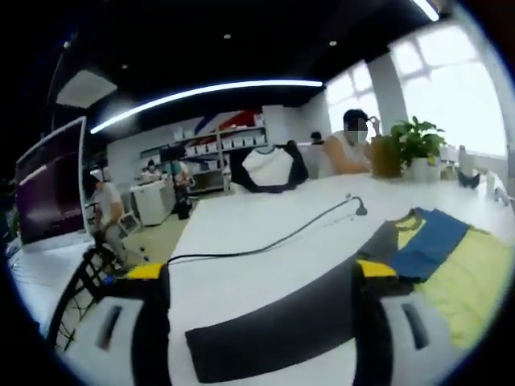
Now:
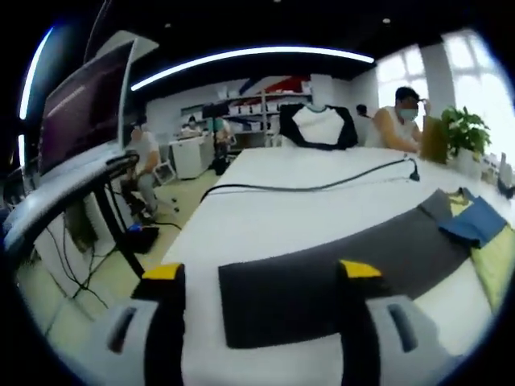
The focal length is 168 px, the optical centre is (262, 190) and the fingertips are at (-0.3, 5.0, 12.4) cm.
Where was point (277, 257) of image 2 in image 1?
[234, 319]
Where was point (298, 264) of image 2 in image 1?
[251, 323]
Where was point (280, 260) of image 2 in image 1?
[237, 321]
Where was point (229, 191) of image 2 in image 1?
[188, 260]
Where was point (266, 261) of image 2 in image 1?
[225, 324]
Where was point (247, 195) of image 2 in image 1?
[203, 263]
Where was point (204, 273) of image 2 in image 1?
[174, 339]
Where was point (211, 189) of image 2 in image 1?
[171, 259]
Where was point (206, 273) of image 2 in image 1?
[175, 338]
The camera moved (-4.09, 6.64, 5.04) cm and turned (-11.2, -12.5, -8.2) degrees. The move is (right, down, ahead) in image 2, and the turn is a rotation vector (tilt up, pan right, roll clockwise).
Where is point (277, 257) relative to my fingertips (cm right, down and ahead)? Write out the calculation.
In image 1: (234, 319)
Lens distortion: too large to triangulate
Depth ≈ 16.0 cm
Right of the camera ≈ 1.5 cm
Down from the camera ≈ 6.8 cm
From the fingertips = (right, down, depth) − fingertips = (1.5, 6.8, 16.0) − (-0.3, 5.0, 12.4) = (1.8, 1.8, 3.6) cm
Would closing now pinch that exact spot? no
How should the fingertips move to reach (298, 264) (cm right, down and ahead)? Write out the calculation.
In image 1: (251, 323)
Lens distortion: too large to triangulate
Depth ≈ 14.9 cm
Right of the camera ≈ 3.5 cm
Down from the camera ≈ 7.1 cm
From the fingertips = (right, down, depth) − fingertips = (3.5, 7.1, 14.9) − (-0.3, 5.0, 12.4) = (3.8, 2.1, 2.5) cm
Would closing now pinch that exact spot? no
